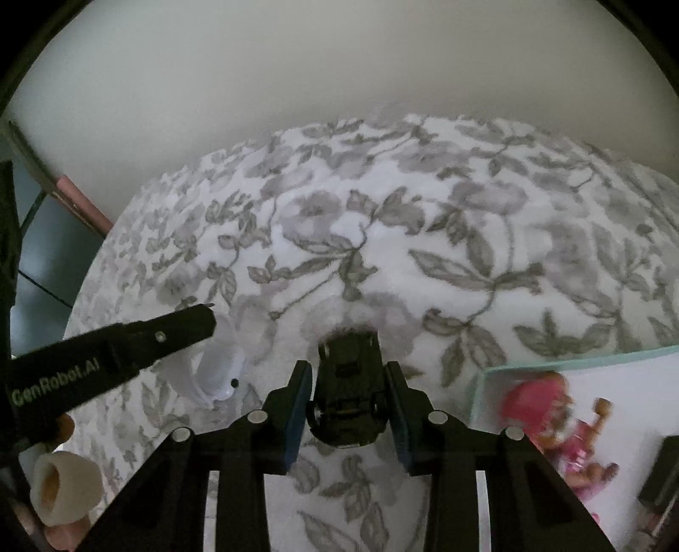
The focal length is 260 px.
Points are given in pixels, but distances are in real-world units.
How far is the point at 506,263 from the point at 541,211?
6.9cm

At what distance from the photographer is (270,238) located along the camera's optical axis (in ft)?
0.749

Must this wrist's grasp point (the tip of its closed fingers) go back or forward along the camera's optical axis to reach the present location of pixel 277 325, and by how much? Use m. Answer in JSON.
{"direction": "forward", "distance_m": 0.058}

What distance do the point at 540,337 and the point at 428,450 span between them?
11.3 cm

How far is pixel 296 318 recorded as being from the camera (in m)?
0.184

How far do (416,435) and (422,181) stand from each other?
0.203 meters

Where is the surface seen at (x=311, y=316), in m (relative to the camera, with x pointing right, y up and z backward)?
(-0.023, -0.012, -0.181)

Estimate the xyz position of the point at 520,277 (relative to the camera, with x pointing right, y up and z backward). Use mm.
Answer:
(116, 15, -144)

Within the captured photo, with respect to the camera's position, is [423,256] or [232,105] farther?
[232,105]

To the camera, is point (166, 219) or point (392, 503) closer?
point (392, 503)

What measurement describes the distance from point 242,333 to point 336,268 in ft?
0.292

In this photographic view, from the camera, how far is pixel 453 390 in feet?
0.436

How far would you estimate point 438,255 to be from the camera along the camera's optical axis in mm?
169

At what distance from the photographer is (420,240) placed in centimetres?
17.8

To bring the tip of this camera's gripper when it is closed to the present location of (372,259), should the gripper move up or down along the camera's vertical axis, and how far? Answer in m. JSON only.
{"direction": "up", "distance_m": 0.065}

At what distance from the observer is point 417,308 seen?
16.0 cm

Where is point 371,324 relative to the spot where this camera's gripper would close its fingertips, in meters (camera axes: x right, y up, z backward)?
(0.016, 0.020, -0.036)

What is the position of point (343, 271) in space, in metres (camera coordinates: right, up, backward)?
(0.000, 0.020, -0.187)

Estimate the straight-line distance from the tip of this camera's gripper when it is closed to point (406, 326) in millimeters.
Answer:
51

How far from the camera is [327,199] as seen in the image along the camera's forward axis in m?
0.231

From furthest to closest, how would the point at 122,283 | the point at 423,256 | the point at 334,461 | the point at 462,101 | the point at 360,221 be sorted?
1. the point at 122,283
2. the point at 462,101
3. the point at 360,221
4. the point at 423,256
5. the point at 334,461

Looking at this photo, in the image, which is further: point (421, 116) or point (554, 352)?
point (421, 116)

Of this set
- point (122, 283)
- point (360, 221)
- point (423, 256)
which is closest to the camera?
point (423, 256)

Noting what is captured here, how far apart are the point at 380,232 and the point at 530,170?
16.6cm

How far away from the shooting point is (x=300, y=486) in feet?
0.431

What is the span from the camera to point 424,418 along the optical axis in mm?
79
